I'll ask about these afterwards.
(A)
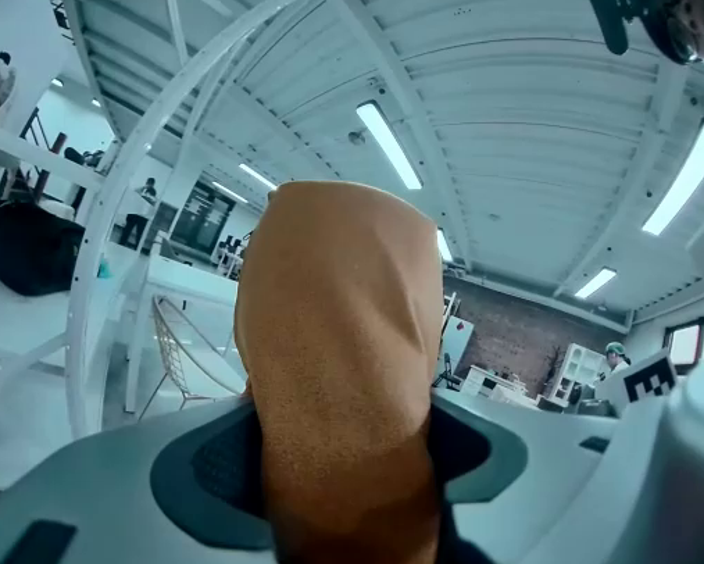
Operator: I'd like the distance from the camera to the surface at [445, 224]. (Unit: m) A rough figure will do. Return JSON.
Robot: {"result_m": 3.6}
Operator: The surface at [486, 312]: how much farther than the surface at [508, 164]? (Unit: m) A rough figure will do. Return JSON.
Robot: {"result_m": 2.6}
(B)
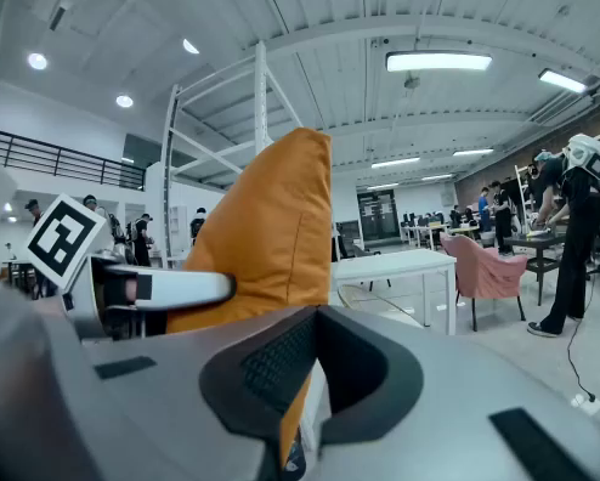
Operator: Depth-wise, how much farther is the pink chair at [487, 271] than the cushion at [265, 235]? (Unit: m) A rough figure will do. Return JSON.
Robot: {"result_m": 0.9}
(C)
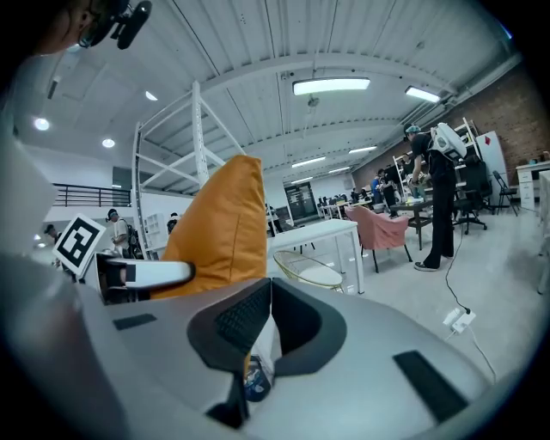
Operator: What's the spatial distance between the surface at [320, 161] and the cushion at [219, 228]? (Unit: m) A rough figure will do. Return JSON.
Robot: {"result_m": 5.4}
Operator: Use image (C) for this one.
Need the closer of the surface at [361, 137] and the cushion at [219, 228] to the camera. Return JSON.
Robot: {"result": "cushion at [219, 228]"}
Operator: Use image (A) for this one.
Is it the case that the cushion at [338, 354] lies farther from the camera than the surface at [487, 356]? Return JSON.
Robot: {"result": false}
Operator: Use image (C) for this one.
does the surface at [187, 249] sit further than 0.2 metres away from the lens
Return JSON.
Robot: {"result": false}
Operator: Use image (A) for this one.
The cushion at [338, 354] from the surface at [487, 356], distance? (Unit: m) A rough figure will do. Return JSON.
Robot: {"result_m": 5.4}
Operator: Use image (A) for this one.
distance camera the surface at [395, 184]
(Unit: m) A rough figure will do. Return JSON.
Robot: {"result_m": 3.1}
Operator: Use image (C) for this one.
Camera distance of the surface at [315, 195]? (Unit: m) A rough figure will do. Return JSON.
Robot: {"result_m": 5.1}
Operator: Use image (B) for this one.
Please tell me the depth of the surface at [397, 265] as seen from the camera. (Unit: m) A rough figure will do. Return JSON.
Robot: {"result_m": 1.1}
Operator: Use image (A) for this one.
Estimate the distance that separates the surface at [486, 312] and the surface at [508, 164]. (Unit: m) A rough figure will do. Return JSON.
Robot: {"result_m": 3.6}
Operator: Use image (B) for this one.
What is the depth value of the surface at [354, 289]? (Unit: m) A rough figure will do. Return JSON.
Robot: {"result_m": 3.0}
